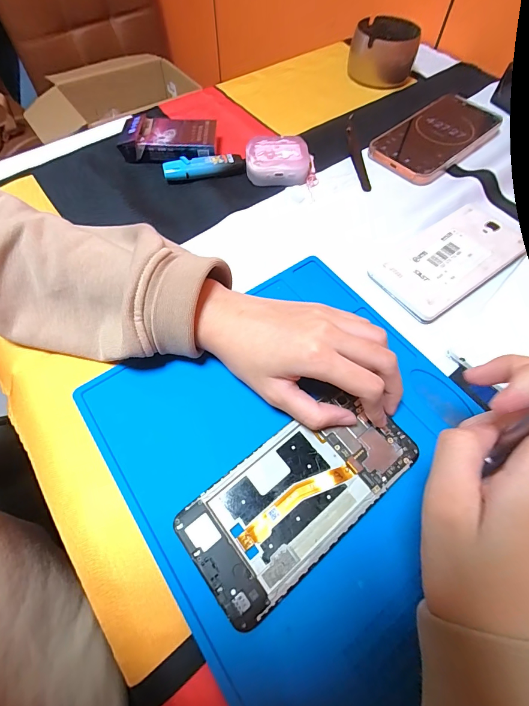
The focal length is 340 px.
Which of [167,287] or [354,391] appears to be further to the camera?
[167,287]

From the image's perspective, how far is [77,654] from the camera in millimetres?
288

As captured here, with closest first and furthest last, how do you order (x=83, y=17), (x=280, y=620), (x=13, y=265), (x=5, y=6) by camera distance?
(x=280, y=620) < (x=13, y=265) < (x=5, y=6) < (x=83, y=17)

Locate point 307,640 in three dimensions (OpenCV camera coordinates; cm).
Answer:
(2.3, 15.3, 18.2)

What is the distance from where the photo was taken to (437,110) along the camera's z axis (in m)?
0.41

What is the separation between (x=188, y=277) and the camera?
0.738 feet

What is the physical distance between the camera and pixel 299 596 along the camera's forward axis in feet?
0.63

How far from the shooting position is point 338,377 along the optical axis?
0.20m

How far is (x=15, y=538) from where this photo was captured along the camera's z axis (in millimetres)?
260

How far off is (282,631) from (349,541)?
0.192 ft

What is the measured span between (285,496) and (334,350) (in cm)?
9.6

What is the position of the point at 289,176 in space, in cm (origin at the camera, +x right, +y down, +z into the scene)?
(2.6, -18.3, 35.4)

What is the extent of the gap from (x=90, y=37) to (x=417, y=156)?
105.5 cm

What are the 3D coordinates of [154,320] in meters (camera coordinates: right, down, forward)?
(-0.073, -0.021, 0.225)

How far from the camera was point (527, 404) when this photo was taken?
0.456ft

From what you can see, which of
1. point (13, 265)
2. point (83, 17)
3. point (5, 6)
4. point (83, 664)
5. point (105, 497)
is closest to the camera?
point (105, 497)

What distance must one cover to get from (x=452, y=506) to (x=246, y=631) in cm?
12.9

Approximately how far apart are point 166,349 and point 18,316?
11.3 cm

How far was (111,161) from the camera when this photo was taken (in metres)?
0.39

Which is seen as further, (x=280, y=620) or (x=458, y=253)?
(x=458, y=253)

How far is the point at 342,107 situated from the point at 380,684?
0.58 meters

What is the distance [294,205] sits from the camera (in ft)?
1.13

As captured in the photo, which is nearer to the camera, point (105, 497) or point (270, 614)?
point (270, 614)
